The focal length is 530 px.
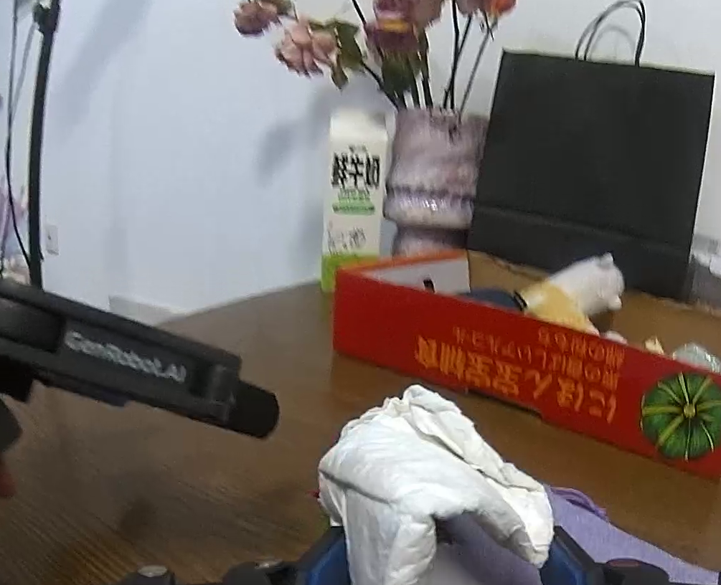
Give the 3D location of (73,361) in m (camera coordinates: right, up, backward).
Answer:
(-0.076, -0.014, -0.125)

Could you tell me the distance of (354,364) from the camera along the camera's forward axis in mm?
429

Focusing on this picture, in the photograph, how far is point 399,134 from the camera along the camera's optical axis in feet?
2.128

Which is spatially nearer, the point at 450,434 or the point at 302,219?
the point at 450,434

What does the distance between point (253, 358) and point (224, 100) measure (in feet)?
2.351

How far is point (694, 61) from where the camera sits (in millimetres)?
537

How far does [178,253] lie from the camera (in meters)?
1.105

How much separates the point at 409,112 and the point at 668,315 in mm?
380

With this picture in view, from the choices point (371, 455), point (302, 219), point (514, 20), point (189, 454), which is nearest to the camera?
point (371, 455)

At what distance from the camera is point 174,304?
1141mm

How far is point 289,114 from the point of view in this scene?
89.5 cm

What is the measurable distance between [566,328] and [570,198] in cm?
28.4

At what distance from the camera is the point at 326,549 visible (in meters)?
0.108

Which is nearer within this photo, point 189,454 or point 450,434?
point 450,434

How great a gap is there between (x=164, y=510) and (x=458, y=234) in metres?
0.498

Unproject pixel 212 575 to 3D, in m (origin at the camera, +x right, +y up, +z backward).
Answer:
(-0.064, -0.110, -0.189)

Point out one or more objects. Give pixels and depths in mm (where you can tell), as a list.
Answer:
- white cloth [432,469]: 115 mm
- purple cloth [618,548]

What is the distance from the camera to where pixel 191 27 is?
1012 millimetres
